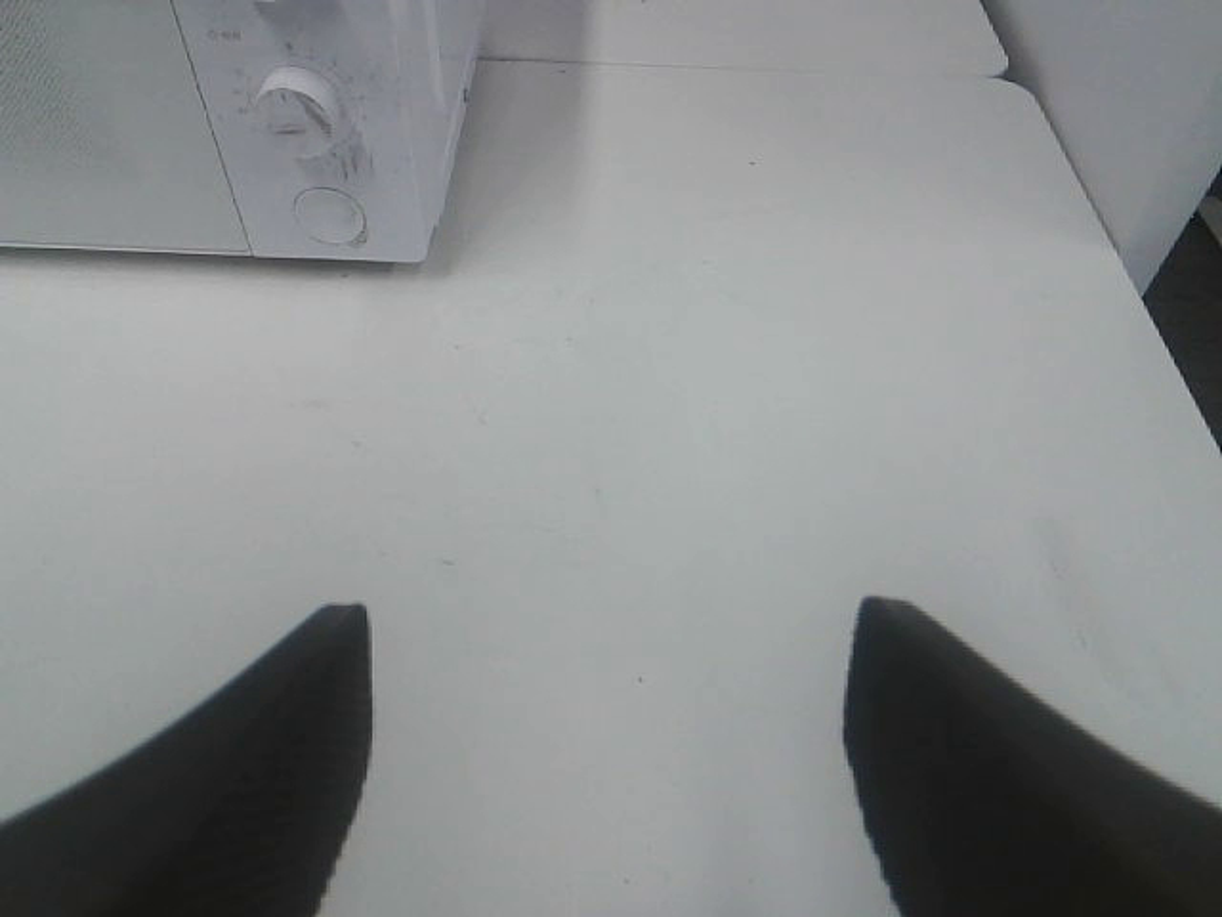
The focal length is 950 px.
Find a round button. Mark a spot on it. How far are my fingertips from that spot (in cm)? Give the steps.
Where the fingertips would meet: at (611, 669), depth ≈ 12.0 cm
Round button: at (329, 214), depth ≈ 49.2 cm
Ahead = object depth − fingertip depth = 49.2 − 12.0 = 37.2 cm
Right of the fingertips ≈ -14.4 cm
Down from the fingertips ≈ -13.7 cm
Straight-line distance = √(ahead² + right² + down²) = √(37.2² + (-14.4)² + (-13.7)²) = 42.2 cm
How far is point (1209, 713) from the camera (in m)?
0.381
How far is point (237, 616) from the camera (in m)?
0.394
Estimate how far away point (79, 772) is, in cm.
35.2
